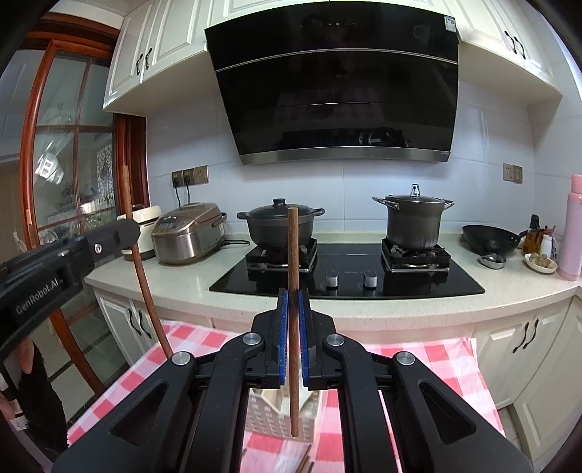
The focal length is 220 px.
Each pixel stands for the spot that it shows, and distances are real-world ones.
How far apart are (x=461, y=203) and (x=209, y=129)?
4.321 feet

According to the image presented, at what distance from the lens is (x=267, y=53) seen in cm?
56.7

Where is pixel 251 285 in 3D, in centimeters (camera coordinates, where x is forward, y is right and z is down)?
(63.2, -11.7, 12.8)

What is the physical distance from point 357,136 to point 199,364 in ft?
2.87

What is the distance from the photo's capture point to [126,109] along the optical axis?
84.5 cm

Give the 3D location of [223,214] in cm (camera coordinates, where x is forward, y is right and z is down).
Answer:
(101.5, -32.3, -12.0)

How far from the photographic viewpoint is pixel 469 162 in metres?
0.78

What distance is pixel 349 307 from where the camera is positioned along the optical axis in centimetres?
49.4

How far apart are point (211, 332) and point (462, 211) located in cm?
116.7

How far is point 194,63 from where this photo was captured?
0.61 m

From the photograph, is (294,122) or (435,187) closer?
(294,122)

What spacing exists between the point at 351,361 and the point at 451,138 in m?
0.96

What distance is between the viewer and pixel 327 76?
2.016ft

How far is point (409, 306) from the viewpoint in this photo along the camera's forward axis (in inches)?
18.18

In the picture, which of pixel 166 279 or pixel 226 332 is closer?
pixel 226 332

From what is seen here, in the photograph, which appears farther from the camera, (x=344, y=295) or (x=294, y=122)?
(x=294, y=122)

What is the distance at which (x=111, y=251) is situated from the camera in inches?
4.19

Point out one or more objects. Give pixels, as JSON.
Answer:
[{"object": "red-checked counter", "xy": [429, 360]}]
